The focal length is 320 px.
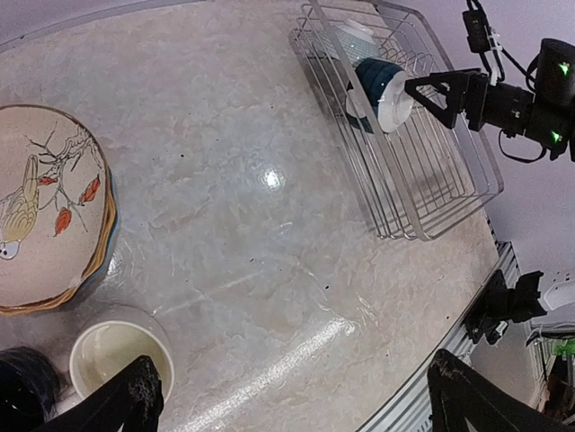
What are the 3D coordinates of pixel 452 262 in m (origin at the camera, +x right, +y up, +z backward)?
(0.316, -0.088, -0.554)

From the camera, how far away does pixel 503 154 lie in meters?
0.625

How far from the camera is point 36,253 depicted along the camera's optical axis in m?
0.222

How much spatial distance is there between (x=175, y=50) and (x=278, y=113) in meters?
0.176

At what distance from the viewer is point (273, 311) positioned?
37.3 cm

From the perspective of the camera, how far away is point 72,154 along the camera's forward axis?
10.22 inches

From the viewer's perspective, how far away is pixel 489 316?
0.555 m

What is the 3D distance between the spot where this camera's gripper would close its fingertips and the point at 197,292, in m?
0.267

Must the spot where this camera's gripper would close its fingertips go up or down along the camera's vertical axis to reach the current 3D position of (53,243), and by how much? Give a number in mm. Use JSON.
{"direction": "up", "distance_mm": 26}

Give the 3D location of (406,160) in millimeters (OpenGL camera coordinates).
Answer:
(214, 101, -544)

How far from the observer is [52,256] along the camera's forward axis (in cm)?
23.0

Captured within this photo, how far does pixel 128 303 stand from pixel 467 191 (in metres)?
0.677

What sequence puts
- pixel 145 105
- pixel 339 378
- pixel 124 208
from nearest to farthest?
1. pixel 124 208
2. pixel 145 105
3. pixel 339 378

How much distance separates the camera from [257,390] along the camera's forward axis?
1.120ft

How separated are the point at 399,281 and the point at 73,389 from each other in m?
0.472

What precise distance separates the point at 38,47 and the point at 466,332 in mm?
870

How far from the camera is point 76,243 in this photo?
0.244 meters

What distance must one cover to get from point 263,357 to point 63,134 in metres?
0.333

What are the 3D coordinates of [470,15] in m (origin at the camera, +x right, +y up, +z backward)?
(0.213, 0.234, -0.276)

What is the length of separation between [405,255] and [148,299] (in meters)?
0.390

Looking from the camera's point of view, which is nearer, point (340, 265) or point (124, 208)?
point (124, 208)

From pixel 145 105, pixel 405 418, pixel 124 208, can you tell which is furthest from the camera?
pixel 405 418

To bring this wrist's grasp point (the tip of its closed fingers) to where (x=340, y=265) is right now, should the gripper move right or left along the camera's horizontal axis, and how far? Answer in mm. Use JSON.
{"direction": "right", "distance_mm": 71}

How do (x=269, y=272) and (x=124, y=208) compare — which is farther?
(x=269, y=272)

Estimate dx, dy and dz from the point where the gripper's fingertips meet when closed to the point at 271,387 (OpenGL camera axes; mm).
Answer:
(-22, -157, -256)

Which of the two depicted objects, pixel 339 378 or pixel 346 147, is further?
pixel 346 147

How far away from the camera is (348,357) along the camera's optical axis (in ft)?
1.332
